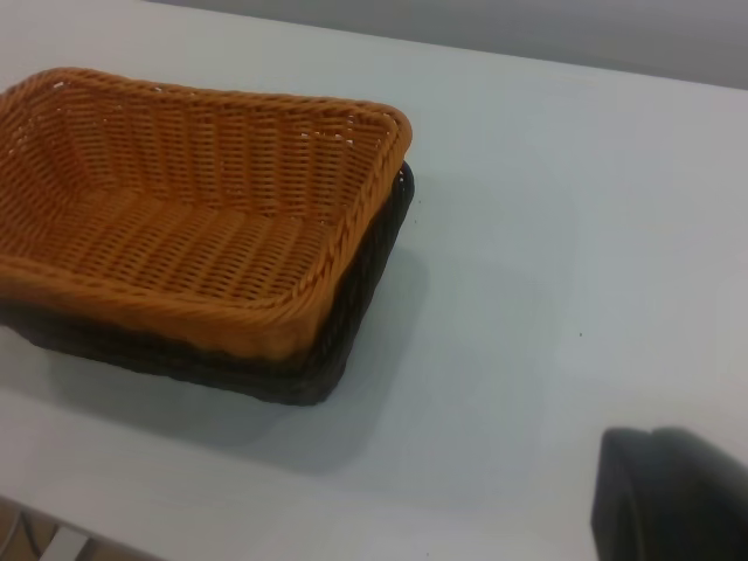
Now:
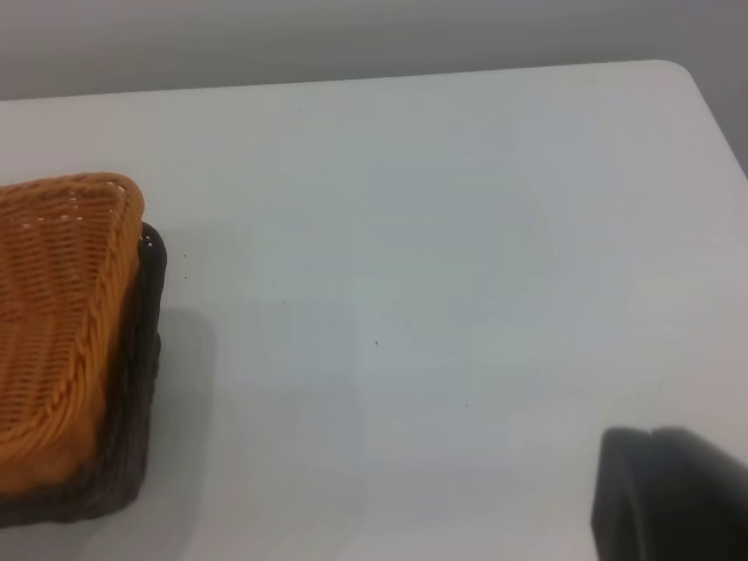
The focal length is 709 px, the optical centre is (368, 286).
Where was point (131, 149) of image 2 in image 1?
[398, 92]
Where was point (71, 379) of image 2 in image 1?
[318, 273]
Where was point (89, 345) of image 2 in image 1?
[339, 249]
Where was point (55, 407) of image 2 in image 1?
[300, 293]
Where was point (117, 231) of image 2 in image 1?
[384, 159]
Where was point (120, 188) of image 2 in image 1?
[394, 122]
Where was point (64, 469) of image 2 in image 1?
[287, 350]
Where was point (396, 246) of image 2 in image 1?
[631, 250]
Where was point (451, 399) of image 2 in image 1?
[647, 416]
